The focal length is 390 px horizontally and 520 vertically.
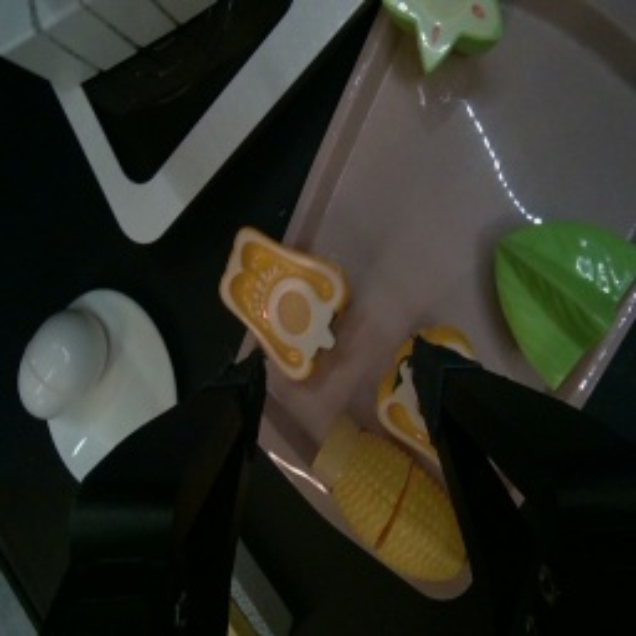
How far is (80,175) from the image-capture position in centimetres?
24.7

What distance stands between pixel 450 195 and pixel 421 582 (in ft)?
0.48

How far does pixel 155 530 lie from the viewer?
0.229 feet

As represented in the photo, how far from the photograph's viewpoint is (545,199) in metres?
0.17

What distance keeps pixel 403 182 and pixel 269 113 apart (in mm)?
68

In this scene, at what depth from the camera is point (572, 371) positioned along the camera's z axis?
172mm

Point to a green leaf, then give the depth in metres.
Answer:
(560, 296), 0.149 metres

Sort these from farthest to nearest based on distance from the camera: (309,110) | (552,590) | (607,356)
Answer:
(309,110), (607,356), (552,590)

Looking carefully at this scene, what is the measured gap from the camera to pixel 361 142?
7.60 inches

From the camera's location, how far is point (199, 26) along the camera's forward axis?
0.614 feet

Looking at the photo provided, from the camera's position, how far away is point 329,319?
0.18 m

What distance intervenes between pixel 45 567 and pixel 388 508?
0.883 ft

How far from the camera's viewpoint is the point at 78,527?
70 mm

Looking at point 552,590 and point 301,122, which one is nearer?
point 552,590

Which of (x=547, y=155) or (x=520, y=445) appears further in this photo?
(x=547, y=155)

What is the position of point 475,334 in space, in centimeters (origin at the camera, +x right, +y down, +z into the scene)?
(7.6, 0.5, 18.6)

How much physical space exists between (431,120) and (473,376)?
0.11m

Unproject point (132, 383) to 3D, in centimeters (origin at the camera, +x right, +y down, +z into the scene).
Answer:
(-11.1, 2.9, 23.4)
